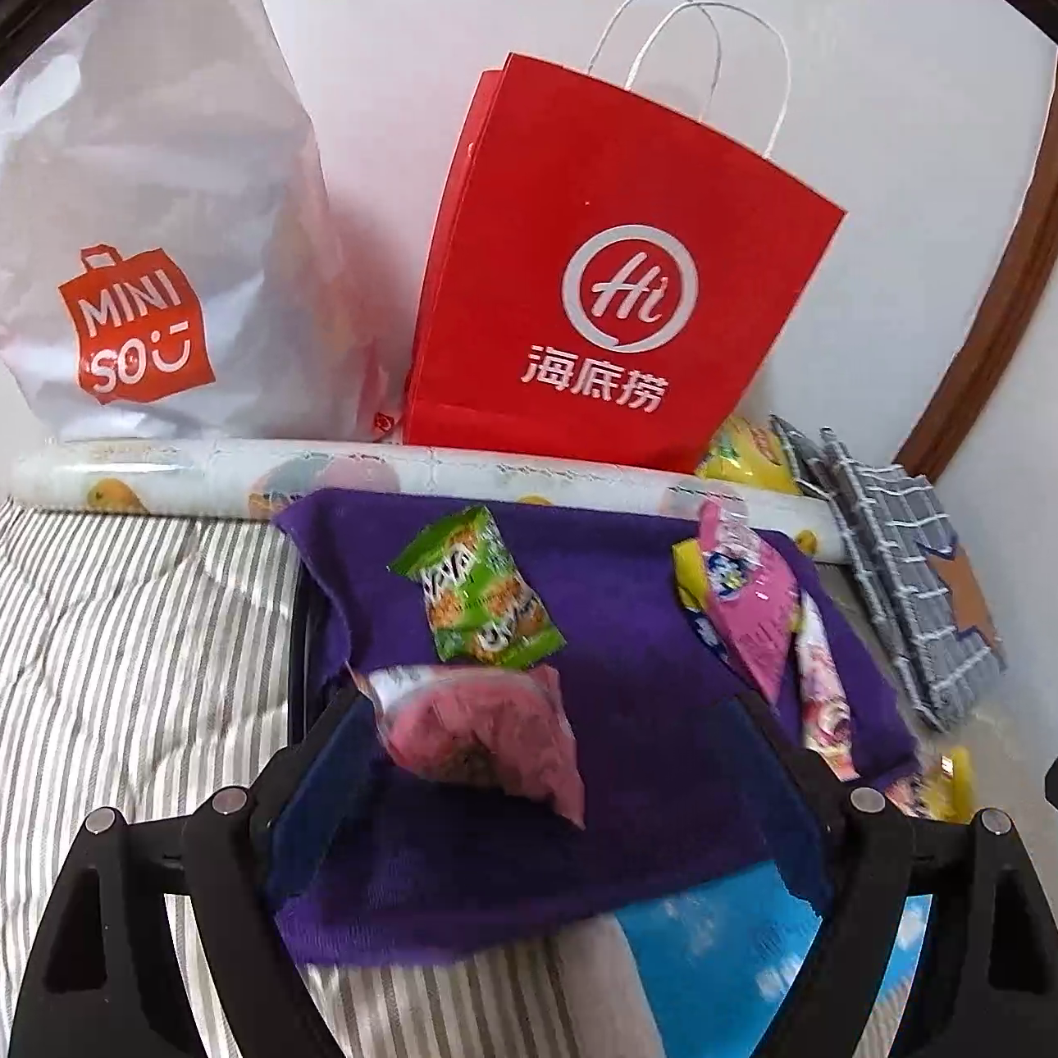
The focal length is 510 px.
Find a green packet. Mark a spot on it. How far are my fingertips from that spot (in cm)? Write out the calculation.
Where the fingertips would meet: at (546, 693), depth ≈ 13.1 cm
Green packet: at (475, 590), depth ≈ 21.4 cm
Ahead = object depth − fingertip depth = 21.4 − 13.1 = 8.3 cm
Right of the fingertips ≈ -3.1 cm
Down from the fingertips ≈ -2.3 cm
Distance = √(ahead² + right² + down²) = √(8.3² + (-3.1)² + (-2.3)²) = 9.2 cm
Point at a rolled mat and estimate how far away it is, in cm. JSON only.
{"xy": [228, 476], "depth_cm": 22.1}
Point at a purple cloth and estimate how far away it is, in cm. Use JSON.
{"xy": [623, 583], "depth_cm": 30.1}
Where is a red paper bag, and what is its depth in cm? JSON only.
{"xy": [596, 295], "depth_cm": 26.4}
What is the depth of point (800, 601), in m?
0.29
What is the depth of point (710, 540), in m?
0.28
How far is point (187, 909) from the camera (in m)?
0.12
